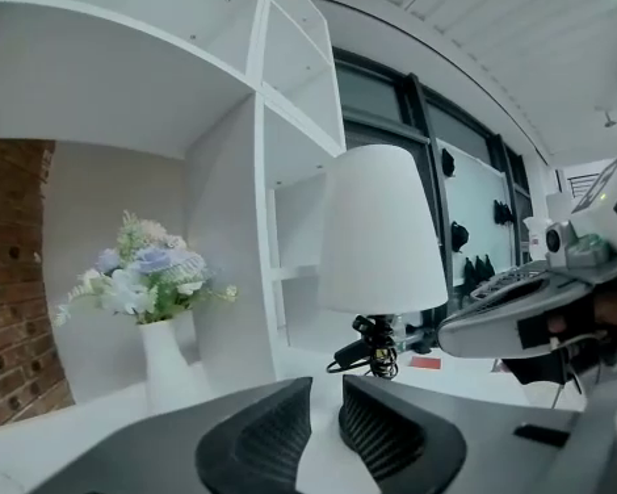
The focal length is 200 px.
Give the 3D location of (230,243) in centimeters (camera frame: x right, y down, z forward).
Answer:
(-10.3, -0.6, 25.6)

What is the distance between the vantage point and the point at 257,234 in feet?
0.741

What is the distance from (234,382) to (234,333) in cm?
9.9

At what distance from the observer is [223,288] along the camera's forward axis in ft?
0.863

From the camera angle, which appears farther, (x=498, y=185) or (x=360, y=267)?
(x=498, y=185)

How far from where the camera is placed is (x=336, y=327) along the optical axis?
0.456 meters

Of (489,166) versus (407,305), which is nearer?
(407,305)

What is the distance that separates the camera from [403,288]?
16.2 centimetres

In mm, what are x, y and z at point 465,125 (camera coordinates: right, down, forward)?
(1643, -1381, 1656)

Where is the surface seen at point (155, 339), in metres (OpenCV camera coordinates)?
(-0.206, 0.115, 0.212)

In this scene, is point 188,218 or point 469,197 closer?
point 188,218

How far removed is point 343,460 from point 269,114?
19.46 inches

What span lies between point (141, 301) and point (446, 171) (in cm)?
191.2

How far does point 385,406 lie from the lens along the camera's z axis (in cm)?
5.6

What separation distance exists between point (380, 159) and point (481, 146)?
2669 mm

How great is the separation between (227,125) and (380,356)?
397 millimetres

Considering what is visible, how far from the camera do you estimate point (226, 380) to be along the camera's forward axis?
281 millimetres

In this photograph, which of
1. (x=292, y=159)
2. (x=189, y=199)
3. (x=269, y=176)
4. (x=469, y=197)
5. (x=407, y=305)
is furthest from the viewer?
(x=469, y=197)

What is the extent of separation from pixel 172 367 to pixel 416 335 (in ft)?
4.679

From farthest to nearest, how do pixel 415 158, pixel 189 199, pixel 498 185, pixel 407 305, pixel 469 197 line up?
pixel 498 185 → pixel 469 197 → pixel 415 158 → pixel 189 199 → pixel 407 305

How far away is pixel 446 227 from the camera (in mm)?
1238

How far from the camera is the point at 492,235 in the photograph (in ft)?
5.284

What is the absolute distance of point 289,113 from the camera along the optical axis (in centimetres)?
29.8
